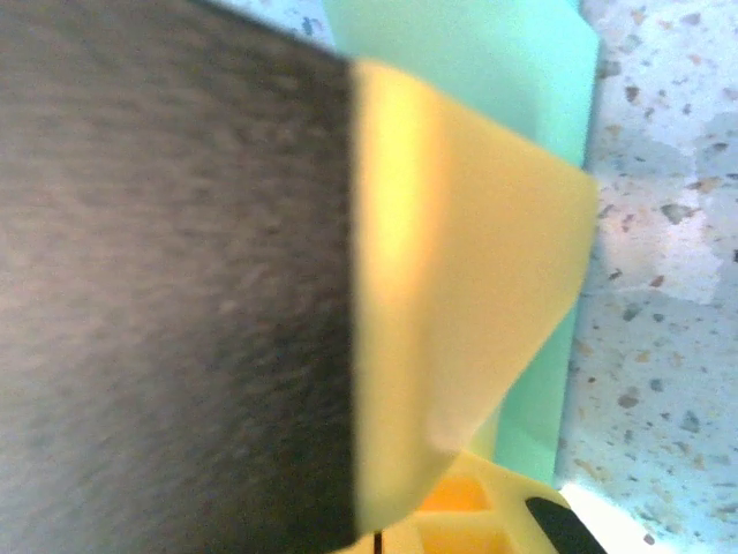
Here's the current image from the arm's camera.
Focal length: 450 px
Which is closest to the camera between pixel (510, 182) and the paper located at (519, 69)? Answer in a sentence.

Between pixel (510, 182) and the paper located at (519, 69), the one closer to the camera is pixel (510, 182).

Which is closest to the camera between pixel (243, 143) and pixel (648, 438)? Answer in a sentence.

Between pixel (243, 143) and pixel (648, 438), the one closer to the camera is pixel (243, 143).

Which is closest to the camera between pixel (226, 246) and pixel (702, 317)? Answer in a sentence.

Between pixel (226, 246) and pixel (702, 317), the one closer to the camera is pixel (226, 246).

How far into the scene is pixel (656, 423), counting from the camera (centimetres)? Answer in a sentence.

From the lens, pixel (656, 423) is about 8.1 cm away.

